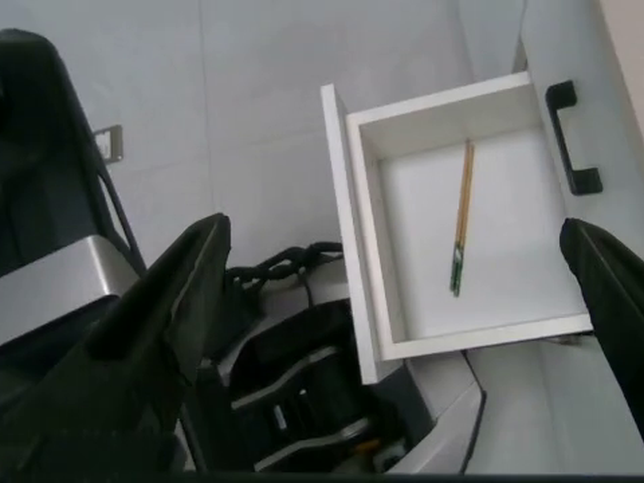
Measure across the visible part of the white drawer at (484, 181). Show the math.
Physical size ≈ 32.9 cm
Endpoints: (464, 86), (519, 340)
Size in pixels = √((519 − 464)² + (340 − 86)²) = 260 px
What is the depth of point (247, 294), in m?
0.893
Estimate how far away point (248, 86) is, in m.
1.283
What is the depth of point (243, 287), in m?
0.911
